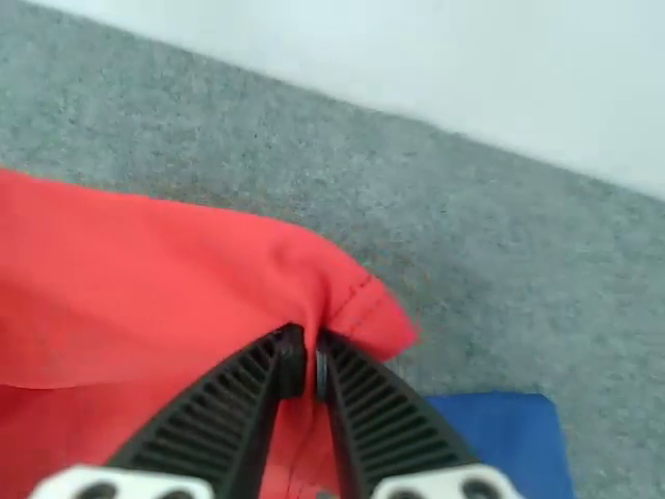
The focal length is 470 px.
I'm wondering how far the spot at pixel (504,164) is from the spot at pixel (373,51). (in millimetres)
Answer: approx. 164 mm
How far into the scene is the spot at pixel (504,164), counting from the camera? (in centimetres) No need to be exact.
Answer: approx. 45 cm
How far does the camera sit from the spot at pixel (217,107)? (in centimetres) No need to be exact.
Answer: approx. 41 cm
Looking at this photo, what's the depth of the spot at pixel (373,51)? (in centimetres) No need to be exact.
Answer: approx. 42 cm
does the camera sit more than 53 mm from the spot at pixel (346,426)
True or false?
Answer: true
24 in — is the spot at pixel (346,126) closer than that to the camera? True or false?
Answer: true
